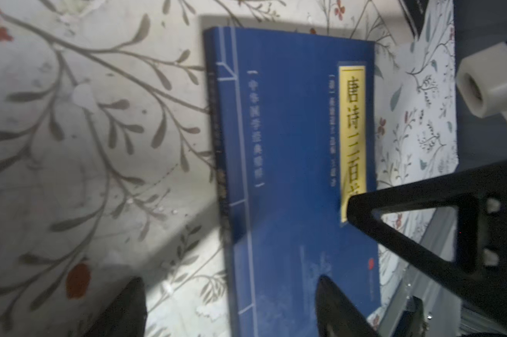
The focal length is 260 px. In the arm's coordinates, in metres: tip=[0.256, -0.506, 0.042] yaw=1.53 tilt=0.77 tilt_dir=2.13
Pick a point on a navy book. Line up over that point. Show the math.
Navy book: pixel (291, 84)
Where the gripper would land: (197, 265)
Offset right in the image ≈ 0.044 m
Offset up in the image ≈ 0.074 m
Image right, in the arm's axes = (cos(yaw), sin(yaw)) = (cos(1.53), sin(1.53)) = (0.041, 0.999)
Image up, in the arm's axes = (-sin(yaw), cos(yaw)) = (-0.999, 0.041)
Move = offset right × image right + offset up × image up = 0.044 × (0.041, 0.999) + 0.074 × (-0.999, 0.041) = (-0.072, 0.047) m
Target = tip + move = (0.256, -0.506) + (-0.072, 0.047) = (0.184, -0.459) m
Length of the move = √((-0.072)² + 0.047²) = 0.086 m
Lined up before moving (within 0.02 m)? 0.086 ≥ 0.02, so no
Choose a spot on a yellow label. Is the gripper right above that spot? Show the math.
Yellow label: pixel (352, 142)
Where the gripper would land: (197, 265)
Offset right in the image ≈ 0.103 m
Offset up in the image ≈ 0.045 m
Image right, in the arm's axes = (cos(yaw), sin(yaw)) = (cos(1.53), sin(1.53)) = (0.041, 0.999)
Image up, in the arm's axes = (-sin(yaw), cos(yaw)) = (-0.999, 0.041)
Move = offset right × image right + offset up × image up = 0.103 × (0.041, 0.999) + 0.045 × (-0.999, 0.041) = (-0.041, 0.105) m
Target = tip + move = (0.256, -0.506) + (-0.041, 0.105) = (0.215, -0.401) m
Length of the move = √((-0.041)² + 0.105²) = 0.113 m
Lined up (within 0.02 m)? 0.113 ≥ 0.02, so no
